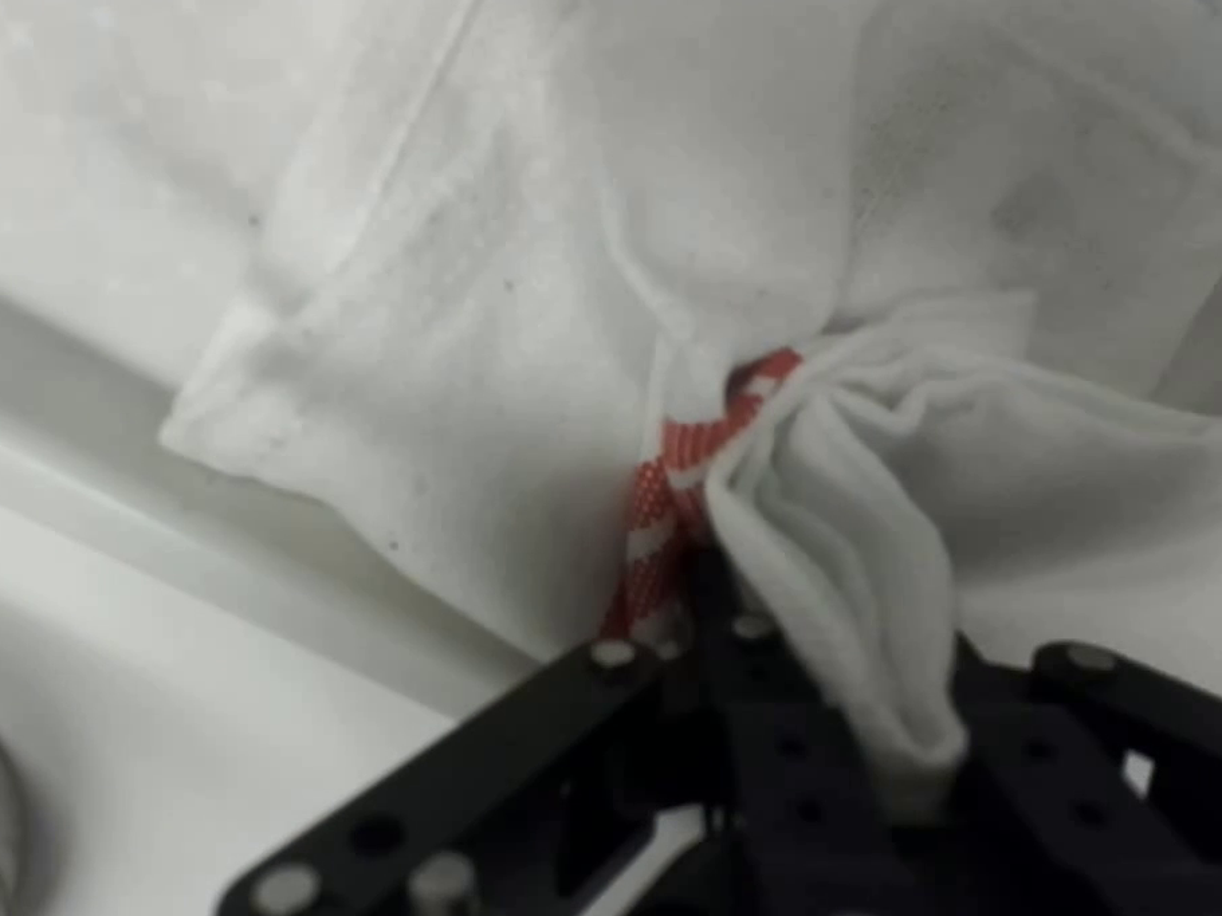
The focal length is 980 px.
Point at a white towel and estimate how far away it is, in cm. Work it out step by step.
Pixel: (624, 191)
Opposite edges: (345, 73), (1199, 480)
Size in the image = √((1199 - 345)² + (480 - 73)²) = 946 px
True size ≈ 15.8 cm
Distance from the camera = focal length × true size / size in the image = 980 × 15.8 / 946 = 16.4 cm
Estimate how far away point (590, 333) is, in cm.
16.1
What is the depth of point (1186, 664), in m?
0.19
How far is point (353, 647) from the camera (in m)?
0.17
